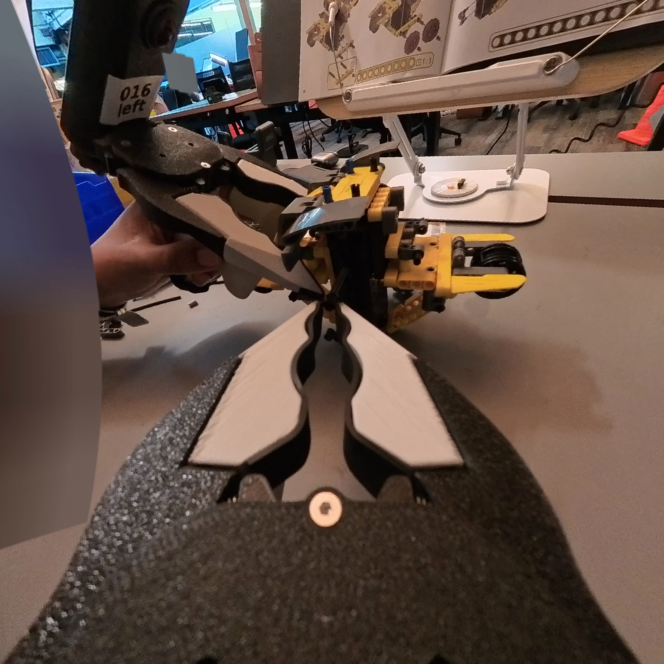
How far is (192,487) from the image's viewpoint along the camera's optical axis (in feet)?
0.193

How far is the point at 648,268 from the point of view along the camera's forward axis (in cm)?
23.9

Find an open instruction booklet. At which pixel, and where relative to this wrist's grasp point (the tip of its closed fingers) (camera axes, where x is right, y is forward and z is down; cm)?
[395,32], offset (6.2, 11.9, -27.7)

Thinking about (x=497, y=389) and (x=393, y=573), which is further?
(x=497, y=389)

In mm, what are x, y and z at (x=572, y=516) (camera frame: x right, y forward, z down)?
(119, 138, 91)

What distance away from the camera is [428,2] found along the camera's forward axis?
0.820ft

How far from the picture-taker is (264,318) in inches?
11.47

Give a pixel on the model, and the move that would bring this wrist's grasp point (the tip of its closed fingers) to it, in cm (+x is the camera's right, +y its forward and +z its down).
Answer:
[413,248], offset (5.0, 1.8, -3.7)

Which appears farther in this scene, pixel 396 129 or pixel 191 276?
pixel 396 129

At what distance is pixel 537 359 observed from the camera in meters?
0.200

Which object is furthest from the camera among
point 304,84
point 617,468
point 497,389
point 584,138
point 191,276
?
point 584,138

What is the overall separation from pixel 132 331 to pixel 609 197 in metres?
0.574

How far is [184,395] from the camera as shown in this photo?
239 mm

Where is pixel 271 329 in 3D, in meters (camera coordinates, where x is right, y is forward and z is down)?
(-0.060, 0.277, -0.002)

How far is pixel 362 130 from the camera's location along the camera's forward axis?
3572 millimetres

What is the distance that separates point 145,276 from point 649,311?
0.376 metres

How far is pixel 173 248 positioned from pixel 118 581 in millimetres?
186

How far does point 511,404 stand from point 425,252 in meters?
0.115

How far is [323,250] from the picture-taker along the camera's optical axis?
177mm
